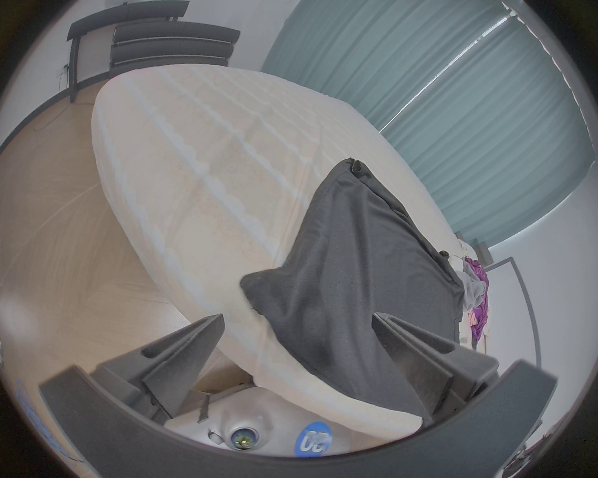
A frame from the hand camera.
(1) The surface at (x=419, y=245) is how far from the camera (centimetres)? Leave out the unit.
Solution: 34.1
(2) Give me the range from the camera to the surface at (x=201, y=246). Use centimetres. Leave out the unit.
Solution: 12.0
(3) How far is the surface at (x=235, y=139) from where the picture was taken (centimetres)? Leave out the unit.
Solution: 18.7
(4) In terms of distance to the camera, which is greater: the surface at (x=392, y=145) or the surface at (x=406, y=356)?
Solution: surface at (x=392, y=145)
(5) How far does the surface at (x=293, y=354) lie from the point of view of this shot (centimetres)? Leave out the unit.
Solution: 11.6
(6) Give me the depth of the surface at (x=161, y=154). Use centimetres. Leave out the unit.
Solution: 12.6
